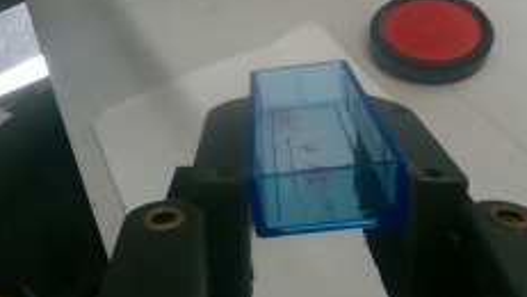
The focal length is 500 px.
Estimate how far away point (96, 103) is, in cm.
30.0
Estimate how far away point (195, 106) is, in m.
0.287
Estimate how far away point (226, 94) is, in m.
0.290
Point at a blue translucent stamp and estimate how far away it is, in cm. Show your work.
Position in the image: (327, 163)
Endpoints: (251, 152), (392, 141)
Size in pixels = sqrt((392 - 251)^2 + (152 - 141)^2) = 141 px
True size ≈ 2.4 cm
Distance = focal length * true size / size in pixels = 500 * 2.4 / 141 = 8.5 cm
